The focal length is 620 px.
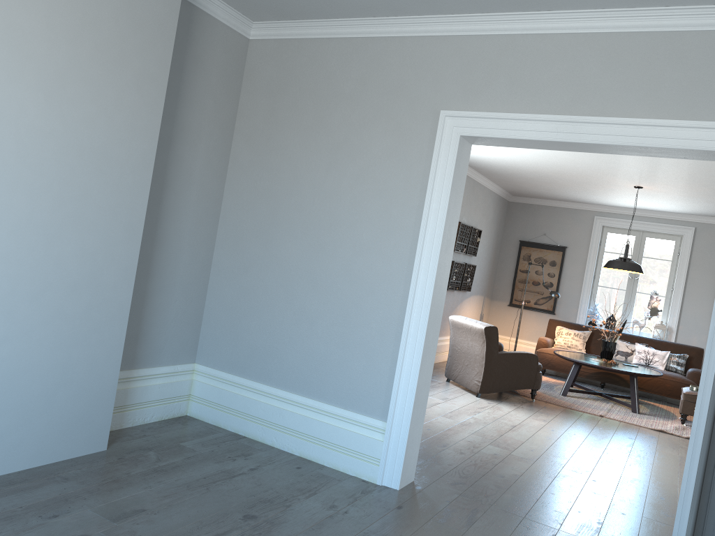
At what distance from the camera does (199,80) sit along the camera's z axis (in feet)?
13.0

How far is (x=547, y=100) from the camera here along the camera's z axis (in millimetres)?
3329

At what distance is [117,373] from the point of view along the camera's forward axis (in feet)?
11.2

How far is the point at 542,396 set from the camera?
289 inches

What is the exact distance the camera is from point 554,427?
19.2 feet

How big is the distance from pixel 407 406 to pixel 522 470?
1.33 metres

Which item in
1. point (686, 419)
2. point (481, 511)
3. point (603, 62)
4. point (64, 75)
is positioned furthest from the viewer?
point (686, 419)

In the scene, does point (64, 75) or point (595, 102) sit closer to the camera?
point (64, 75)

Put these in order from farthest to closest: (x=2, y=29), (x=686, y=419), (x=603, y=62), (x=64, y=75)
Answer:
(x=686, y=419), (x=603, y=62), (x=64, y=75), (x=2, y=29)

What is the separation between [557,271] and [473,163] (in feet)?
10.0

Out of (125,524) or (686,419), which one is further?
(686,419)

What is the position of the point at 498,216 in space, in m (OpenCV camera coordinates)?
(2.35, -0.79, 10.30)

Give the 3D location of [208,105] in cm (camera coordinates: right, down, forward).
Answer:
(-98, -104, 407)

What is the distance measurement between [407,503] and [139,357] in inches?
73.4

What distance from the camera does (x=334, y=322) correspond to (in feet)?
12.6

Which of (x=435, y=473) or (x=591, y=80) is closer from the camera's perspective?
(x=591, y=80)

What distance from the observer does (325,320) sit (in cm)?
388

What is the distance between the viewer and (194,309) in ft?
14.0

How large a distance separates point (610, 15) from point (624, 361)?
6.82 meters

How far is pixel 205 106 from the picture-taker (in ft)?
13.3

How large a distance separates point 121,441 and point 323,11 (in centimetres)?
284

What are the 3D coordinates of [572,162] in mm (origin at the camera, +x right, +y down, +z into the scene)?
(2444, -1147, 7026)

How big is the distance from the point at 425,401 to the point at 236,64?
257 cm
